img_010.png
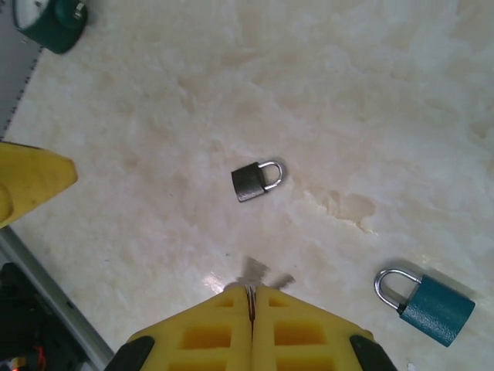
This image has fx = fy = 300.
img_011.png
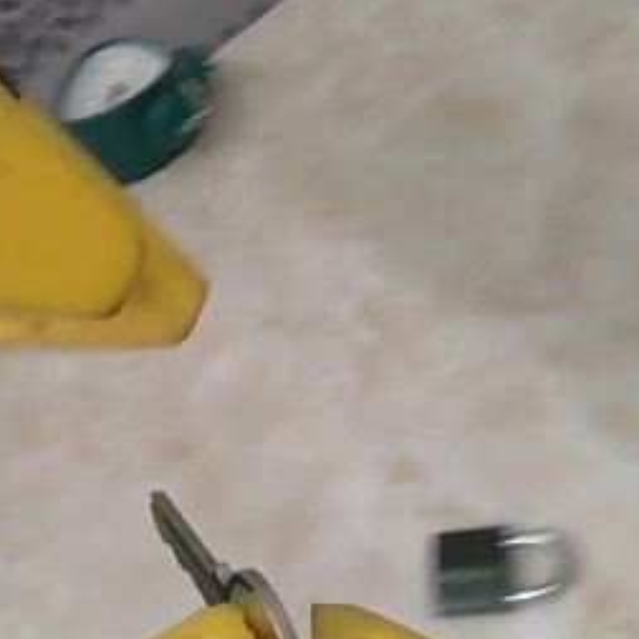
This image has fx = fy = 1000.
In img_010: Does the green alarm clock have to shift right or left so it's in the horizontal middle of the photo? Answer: Right.
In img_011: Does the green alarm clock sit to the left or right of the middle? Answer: Left.
